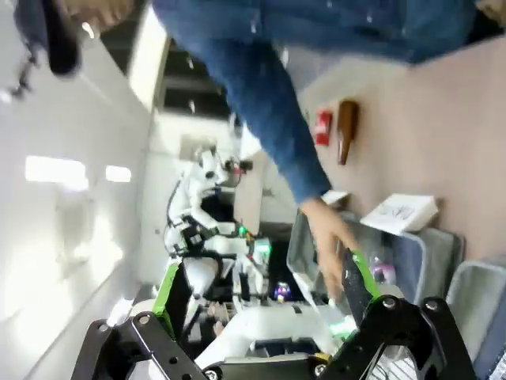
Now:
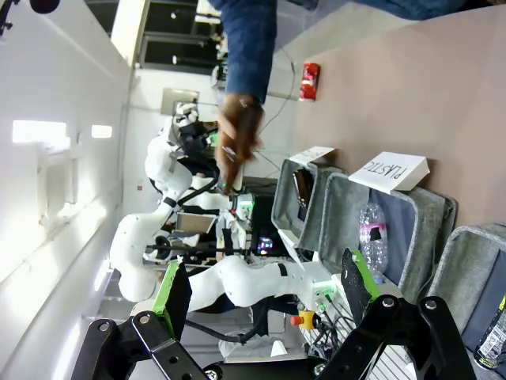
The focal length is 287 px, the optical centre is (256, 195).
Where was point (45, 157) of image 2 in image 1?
[63, 196]
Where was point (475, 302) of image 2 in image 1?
[485, 333]
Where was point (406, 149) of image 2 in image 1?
[415, 190]
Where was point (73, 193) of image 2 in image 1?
[90, 233]
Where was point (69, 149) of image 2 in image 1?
[87, 190]
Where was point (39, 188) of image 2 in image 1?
[57, 225]
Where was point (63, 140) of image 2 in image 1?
[82, 181]
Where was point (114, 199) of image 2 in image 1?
[131, 243]
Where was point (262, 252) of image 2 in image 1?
[279, 296]
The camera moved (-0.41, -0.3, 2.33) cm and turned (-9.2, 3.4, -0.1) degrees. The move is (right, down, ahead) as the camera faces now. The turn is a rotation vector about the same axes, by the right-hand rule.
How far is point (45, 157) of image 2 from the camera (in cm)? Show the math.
In image 1: (63, 196)
Lens distortion: too large to triangulate
Depth ≈ 218.0 cm
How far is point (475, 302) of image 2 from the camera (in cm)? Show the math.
In image 1: (485, 333)
Lens distortion: too large to triangulate
Depth ≈ 31.3 cm
